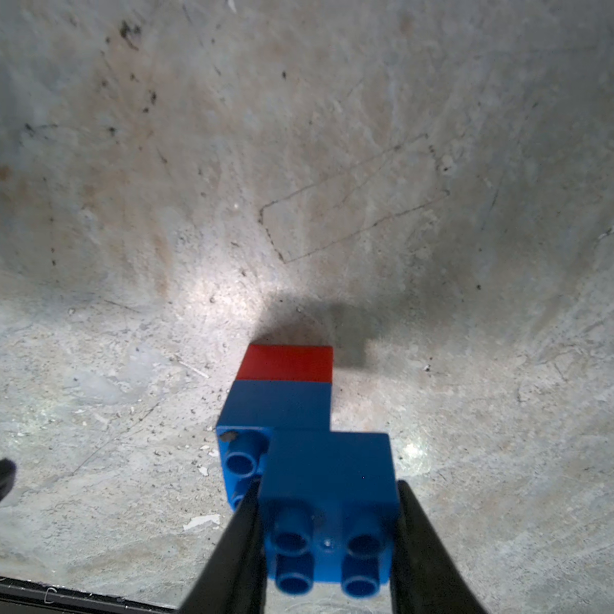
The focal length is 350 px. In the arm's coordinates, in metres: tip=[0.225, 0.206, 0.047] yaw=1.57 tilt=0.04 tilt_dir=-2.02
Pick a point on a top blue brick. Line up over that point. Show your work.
Top blue brick: at (329, 473)
Where the gripper would land: (323, 500)
Offset right in the picture ≈ 0.001 m
Offset up in the picture ≈ 0.015 m
Picture right, in the arm's axes = (cos(yaw), sin(yaw)) = (cos(1.57), sin(1.57)) = (0.001, 1.000)
Picture up, in the arm's axes = (-sin(yaw), cos(yaw)) = (-1.000, 0.001)
Move = offset right × picture right + offset up × picture up = 0.001 × (0.001, 1.000) + 0.015 × (-1.000, 0.001) = (-0.015, 0.001) m
Target = tip + move = (0.225, 0.206) + (-0.015, 0.001) = (0.210, 0.207) m
Length of the move = √((-0.015)² + 0.001²) = 0.015 m
Lined up before moving (within 0.02 m)? 0.015 < 0.02, so yes
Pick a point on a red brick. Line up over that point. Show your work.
Red brick: at (288, 364)
Where the gripper would land: (323, 500)
Offset right in the picture ≈ -0.014 m
Offset up in the picture ≈ 0.018 m
Picture right, in the arm's axes = (cos(yaw), sin(yaw)) = (cos(1.57), sin(1.57)) = (0.001, 1.000)
Picture up, in the arm's axes = (-sin(yaw), cos(yaw)) = (-1.000, 0.001)
Move = offset right × picture right + offset up × picture up = -0.014 × (0.001, 1.000) + 0.018 × (-1.000, 0.001) = (-0.018, -0.014) m
Target = tip + move = (0.225, 0.206) + (-0.018, -0.014) = (0.207, 0.192) m
Length of the move = √((-0.018)² + (-0.014)²) = 0.023 m
Lined up before moving (within 0.02 m)? 0.023 ≥ 0.02, so no
